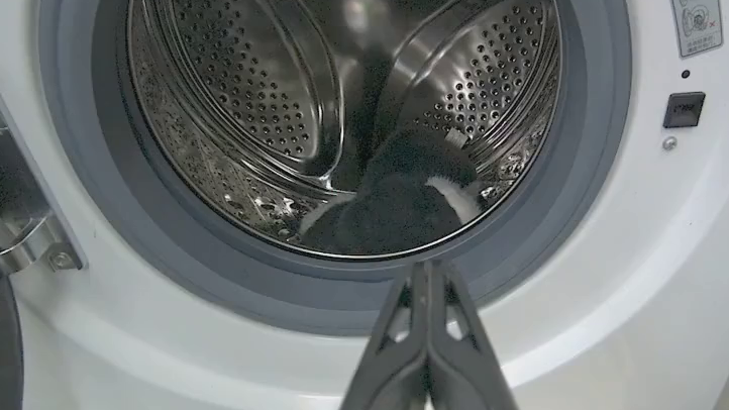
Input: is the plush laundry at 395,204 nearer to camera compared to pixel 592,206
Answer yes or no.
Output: no
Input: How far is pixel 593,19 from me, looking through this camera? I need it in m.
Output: approx. 0.259 metres
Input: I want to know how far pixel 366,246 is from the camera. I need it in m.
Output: approx. 0.479 metres
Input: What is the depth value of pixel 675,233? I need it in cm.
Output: approx. 32.0 centimetres
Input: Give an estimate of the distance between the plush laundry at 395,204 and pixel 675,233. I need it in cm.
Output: approx. 28.0 centimetres
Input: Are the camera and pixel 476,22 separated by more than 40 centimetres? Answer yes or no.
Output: yes
